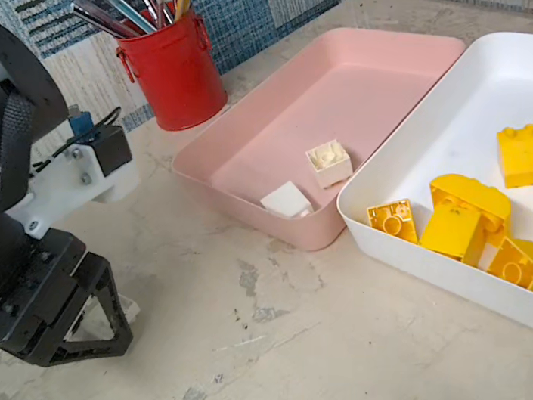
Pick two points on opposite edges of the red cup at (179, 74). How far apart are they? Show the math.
Actual size ≈ 8.4 cm
Endpoints: (142, 90), (212, 61)
Apparent size = √((212 - 142)² + (90 - 61)²) = 76 px
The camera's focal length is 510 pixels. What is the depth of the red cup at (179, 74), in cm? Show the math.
Depth = focal length × actual size / apparent size = 510 × 8.4 / 76 = 56.4 cm
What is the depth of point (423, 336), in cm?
32.3
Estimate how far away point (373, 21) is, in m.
0.707
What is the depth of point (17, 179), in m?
0.249
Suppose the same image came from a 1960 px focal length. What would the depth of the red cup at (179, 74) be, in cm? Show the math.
Depth = focal length × actual size / apparent size = 1960 × 8.4 / 76 = 216.6 cm
